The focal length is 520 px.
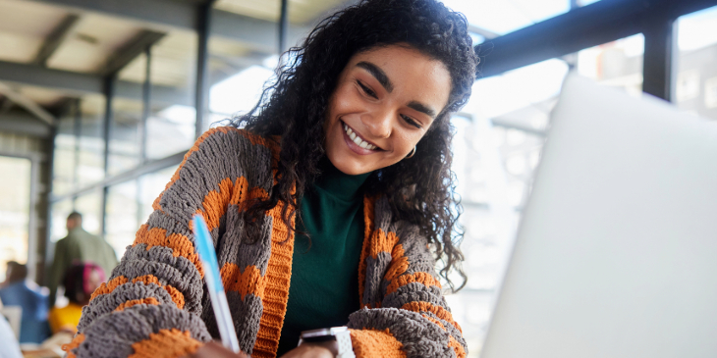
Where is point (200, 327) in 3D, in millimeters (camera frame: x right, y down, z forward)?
(-158, 149, 525)

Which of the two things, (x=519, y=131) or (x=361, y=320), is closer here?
(x=361, y=320)

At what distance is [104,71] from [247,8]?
126 inches

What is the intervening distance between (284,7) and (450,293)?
9.21 feet

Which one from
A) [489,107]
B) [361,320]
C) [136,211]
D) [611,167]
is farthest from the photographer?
[136,211]

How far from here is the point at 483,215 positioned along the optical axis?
3.51 m

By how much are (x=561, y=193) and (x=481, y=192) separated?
3.04 m

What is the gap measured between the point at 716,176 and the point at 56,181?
9382 millimetres

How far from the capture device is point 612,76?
1.58 meters

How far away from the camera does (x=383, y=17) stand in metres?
0.89

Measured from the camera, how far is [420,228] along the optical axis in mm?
1020

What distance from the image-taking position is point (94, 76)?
245 inches

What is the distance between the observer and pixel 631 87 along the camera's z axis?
151 centimetres

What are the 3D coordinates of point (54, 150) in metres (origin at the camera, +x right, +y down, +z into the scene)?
(-4.92, -0.46, 8.47)

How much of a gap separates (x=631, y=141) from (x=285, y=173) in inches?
22.5

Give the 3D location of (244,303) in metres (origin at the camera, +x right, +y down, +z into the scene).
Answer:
(-0.17, 0.19, 0.79)

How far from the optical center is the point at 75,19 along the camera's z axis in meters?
4.66

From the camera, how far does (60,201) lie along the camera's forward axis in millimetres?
7984

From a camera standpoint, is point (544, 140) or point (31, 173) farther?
point (31, 173)

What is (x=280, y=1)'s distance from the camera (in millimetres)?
3471

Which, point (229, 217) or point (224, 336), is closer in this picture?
point (224, 336)

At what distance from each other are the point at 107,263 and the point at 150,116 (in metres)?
1.45

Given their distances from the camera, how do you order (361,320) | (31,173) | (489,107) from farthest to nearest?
1. (31,173)
2. (489,107)
3. (361,320)
